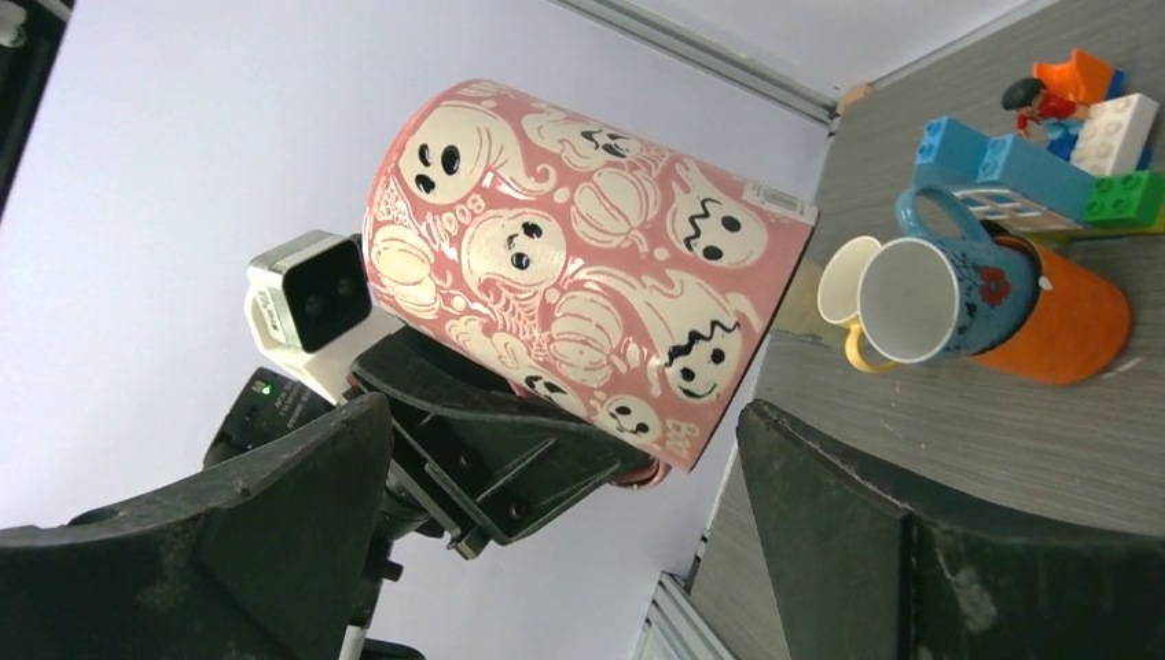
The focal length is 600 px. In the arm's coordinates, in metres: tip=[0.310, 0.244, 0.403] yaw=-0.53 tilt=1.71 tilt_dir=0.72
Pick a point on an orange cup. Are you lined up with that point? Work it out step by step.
Orange cup: at (1069, 337)
Going straight down, the gripper lands at: (648, 439)
Gap right in the image ≈ 0.039 m
Gap up in the image ≈ 0.204 m
Image right, in the arm's axes = (cos(yaw), sin(yaw)) = (cos(-0.53), sin(-0.53)) = (0.863, -0.506)
Image up, in the arm's axes = (-sin(yaw), cos(yaw)) = (0.506, 0.863)
Move = gap right · image right + gap up · image up = 0.039 · (0.863, -0.506) + 0.204 · (0.506, 0.863) = (0.137, 0.156) m
New position = tip + move = (0.310, 0.244) + (0.137, 0.156) = (0.447, 0.400) m
Length of the move = √(0.137² + 0.156²) = 0.208 m
Lined up (within 0.02 m)? 0.208 ≥ 0.02, so no
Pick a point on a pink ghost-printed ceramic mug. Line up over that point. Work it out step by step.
Pink ghost-printed ceramic mug: at (576, 253)
Going straight down, the gripper lands at: (648, 439)
Gap right in the image ≈ 0.032 m, after correcting for the viewing angle (in raw pixels, the point is left of the landing spot)
Gap up in the image ≈ 0.019 m
Image right, in the arm's axes = (cos(yaw), sin(yaw)) = (cos(-0.53), sin(-0.53)) = (0.863, -0.506)
Image up, in the arm's axes = (-sin(yaw), cos(yaw)) = (0.506, 0.863)
Move = gap right · image right + gap up · image up = 0.032 · (0.863, -0.506) + 0.019 · (0.506, 0.863) = (0.037, 0.000) m
New position = tip + move = (0.310, 0.244) + (0.037, 0.000) = (0.347, 0.244) m
Length of the move = √(0.037² + 0.000²) = 0.037 m
Lined up to begin with (within 0.02 m)? 0.037 ≥ 0.02, so no
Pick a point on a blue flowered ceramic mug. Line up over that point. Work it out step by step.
Blue flowered ceramic mug: at (948, 289)
Going straight down, the gripper lands at: (648, 439)
Gap right in the image ≈ 0.032 m
Gap up in the image ≈ 0.220 m
Image right, in the arm's axes = (cos(yaw), sin(yaw)) = (cos(-0.53), sin(-0.53)) = (0.863, -0.506)
Image up, in the arm's axes = (-sin(yaw), cos(yaw)) = (0.506, 0.863)
Move = gap right · image right + gap up · image up = 0.032 · (0.863, -0.506) + 0.220 · (0.506, 0.863) = (0.139, 0.174) m
New position = tip + move = (0.310, 0.244) + (0.139, 0.174) = (0.449, 0.418) m
Length of the move = √(0.139² + 0.174²) = 0.223 m
Lined up to begin with (within 0.02 m)? 0.223 ≥ 0.02, so no
